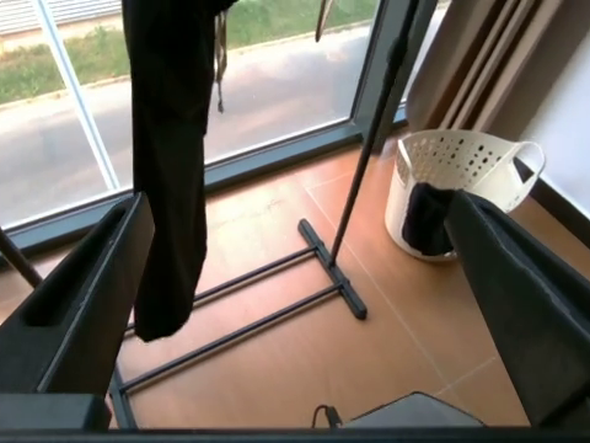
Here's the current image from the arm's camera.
Now find how far point 231,299 is from point 487,107. (Unit: m) Leave out the unit.
1.11
What depth would a depth sensor at the camera report for point 5,42? (Unit: m) Leave out the unit.
0.97
how far away is point 408,251 from the camera in this shot
(Unit: m) Leave out the unit.
1.40
